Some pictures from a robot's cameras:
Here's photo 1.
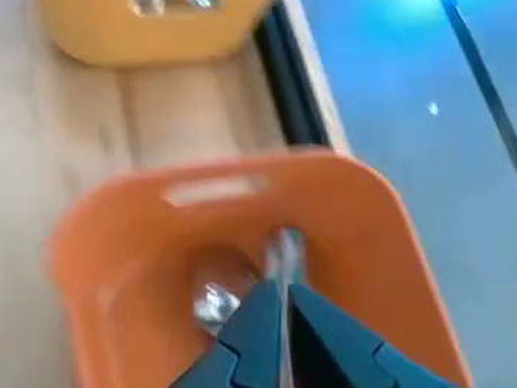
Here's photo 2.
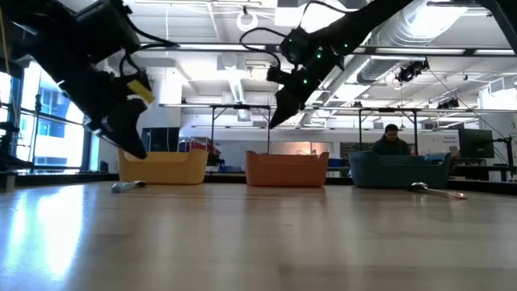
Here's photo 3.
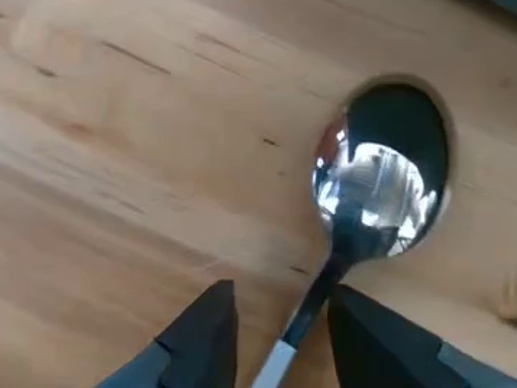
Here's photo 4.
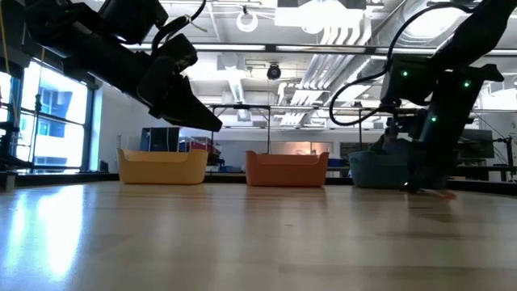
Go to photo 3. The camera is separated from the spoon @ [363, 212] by 9.9 cm.
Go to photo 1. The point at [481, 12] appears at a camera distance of 190.3 cm.
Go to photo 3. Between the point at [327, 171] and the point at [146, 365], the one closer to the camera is the point at [146, 365].
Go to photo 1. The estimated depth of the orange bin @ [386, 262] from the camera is 20.8 cm.
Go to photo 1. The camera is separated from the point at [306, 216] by 23.3 cm.
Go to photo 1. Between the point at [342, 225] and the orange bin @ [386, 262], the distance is 2.8 cm.
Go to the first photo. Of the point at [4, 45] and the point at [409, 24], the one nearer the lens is the point at [4, 45].
